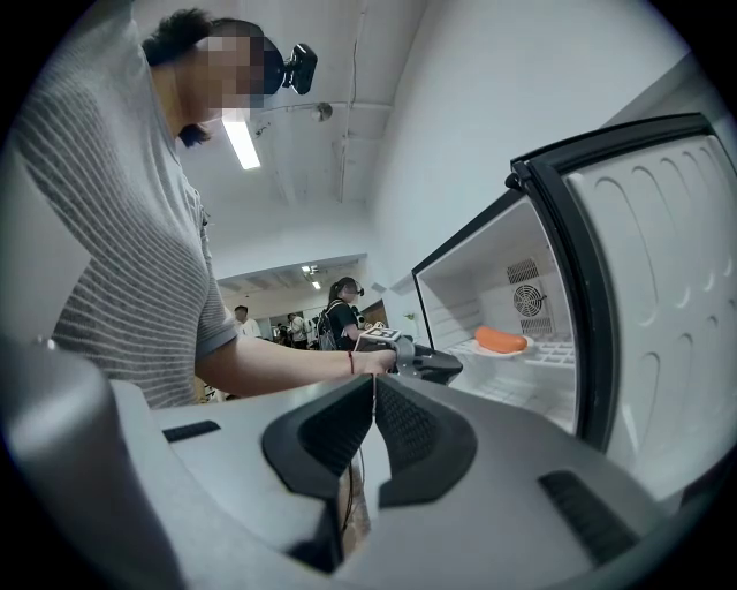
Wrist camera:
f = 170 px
Prompt: Can you see whether the surface at (x=480, y=240) or the surface at (x=377, y=209) is farther from the camera?
Response: surface at (x=377, y=209)

Prompt: Can you see whether the surface at (x=242, y=266) or the surface at (x=374, y=128) is farther from the camera?
Response: surface at (x=242, y=266)

Prompt: Can you see whether the surface at (x=348, y=130) or the surface at (x=445, y=307) is farther from the camera?
Response: surface at (x=348, y=130)

